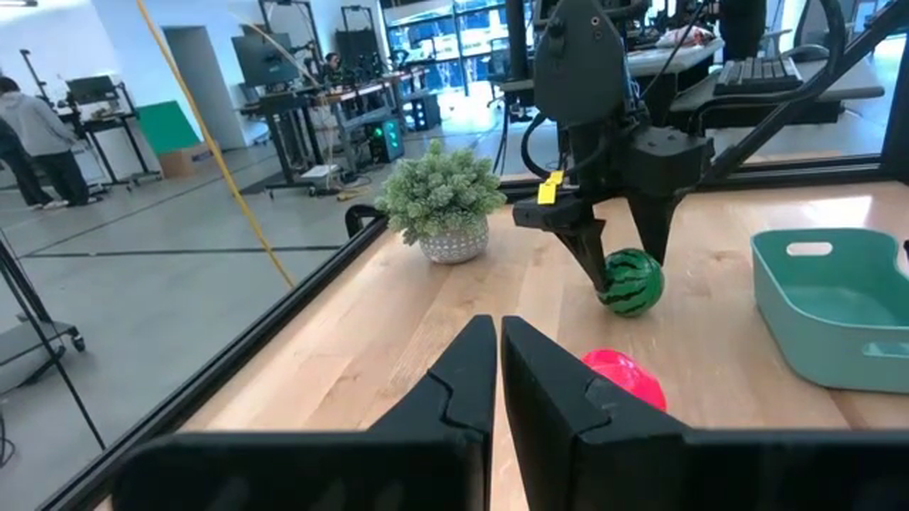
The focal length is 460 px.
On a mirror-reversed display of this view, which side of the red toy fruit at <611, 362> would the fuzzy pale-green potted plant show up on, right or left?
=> Right
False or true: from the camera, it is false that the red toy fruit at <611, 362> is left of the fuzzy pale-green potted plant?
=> True
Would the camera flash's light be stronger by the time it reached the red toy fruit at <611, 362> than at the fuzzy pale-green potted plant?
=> Yes
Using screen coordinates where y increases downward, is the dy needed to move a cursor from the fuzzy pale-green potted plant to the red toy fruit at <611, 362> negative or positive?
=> Positive
